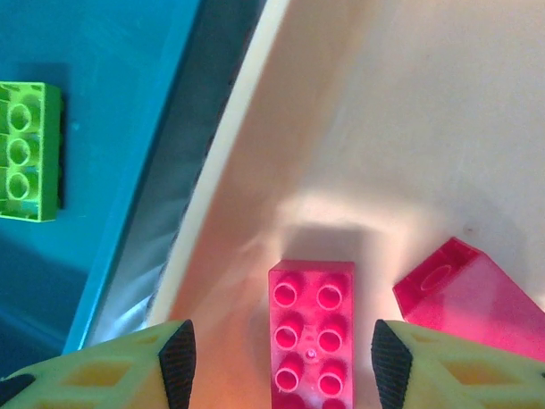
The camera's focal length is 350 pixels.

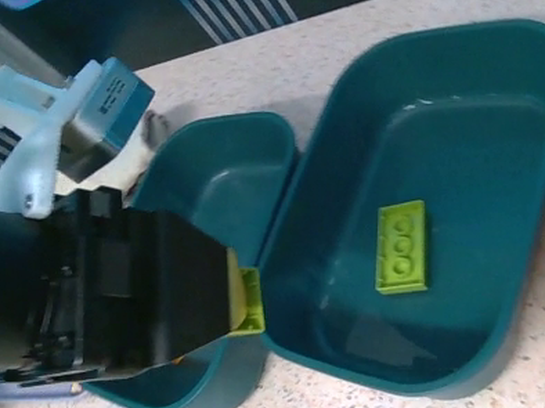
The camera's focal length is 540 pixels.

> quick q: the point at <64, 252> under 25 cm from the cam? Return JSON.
{"value": true}
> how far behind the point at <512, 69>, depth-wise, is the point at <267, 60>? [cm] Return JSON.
{"value_cm": 23.1}
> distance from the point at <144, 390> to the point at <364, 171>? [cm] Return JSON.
{"value_cm": 24.5}
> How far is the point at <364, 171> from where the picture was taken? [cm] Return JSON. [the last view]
{"value_cm": 42.4}
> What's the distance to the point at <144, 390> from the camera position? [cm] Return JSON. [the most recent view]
{"value_cm": 42.1}
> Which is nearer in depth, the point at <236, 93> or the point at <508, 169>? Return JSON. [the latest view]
{"value": "point at <508, 169>"}
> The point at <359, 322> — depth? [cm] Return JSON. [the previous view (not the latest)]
{"value_cm": 14.1}
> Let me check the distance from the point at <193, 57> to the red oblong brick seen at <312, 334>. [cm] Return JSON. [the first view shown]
{"value_cm": 10.1}
